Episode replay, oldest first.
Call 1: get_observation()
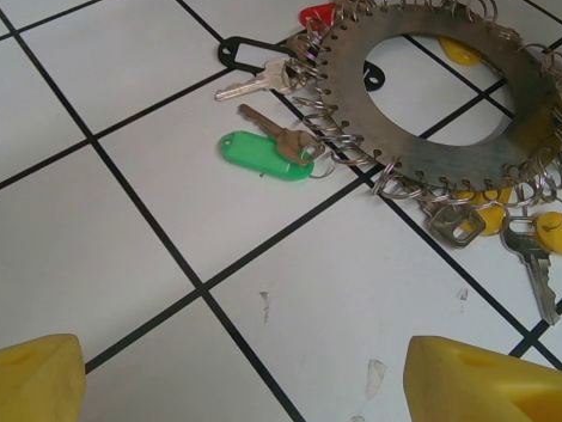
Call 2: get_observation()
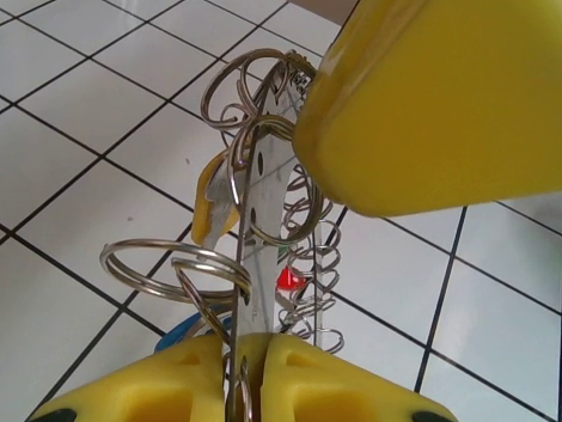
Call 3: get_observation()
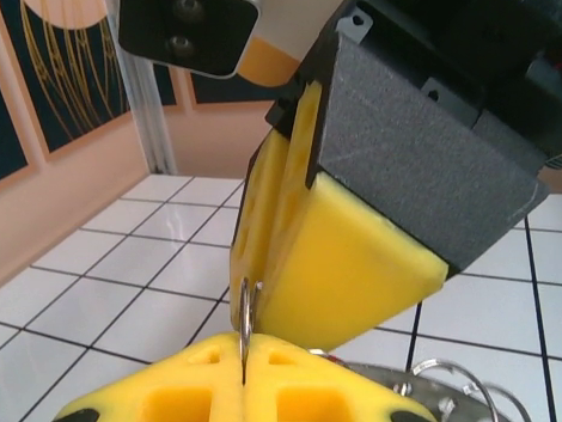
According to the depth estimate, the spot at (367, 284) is 10.0 cm from the camera.
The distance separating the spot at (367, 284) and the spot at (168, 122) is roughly 84.8 cm.
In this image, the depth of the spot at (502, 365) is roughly 40.5 cm.
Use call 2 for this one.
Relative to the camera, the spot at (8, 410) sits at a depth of 26.1 cm.
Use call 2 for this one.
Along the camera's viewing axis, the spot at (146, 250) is 34.8 cm out.
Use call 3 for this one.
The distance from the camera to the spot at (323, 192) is 9.5 cm.
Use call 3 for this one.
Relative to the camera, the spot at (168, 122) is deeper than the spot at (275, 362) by 81.0 cm.
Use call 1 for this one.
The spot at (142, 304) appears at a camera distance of 19.8 cm.
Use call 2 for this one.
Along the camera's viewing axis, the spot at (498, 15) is 5.0 cm out.
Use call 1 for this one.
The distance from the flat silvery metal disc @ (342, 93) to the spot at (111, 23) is 14.9 cm.
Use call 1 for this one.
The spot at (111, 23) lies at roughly 27.9 cm from the camera.
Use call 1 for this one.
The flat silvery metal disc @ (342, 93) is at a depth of 26.5 cm.
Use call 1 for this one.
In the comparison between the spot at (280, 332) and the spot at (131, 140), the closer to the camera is the spot at (280, 332).
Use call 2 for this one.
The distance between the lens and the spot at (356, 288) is 38.0 cm.
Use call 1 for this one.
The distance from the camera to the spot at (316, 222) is 22.7 cm.
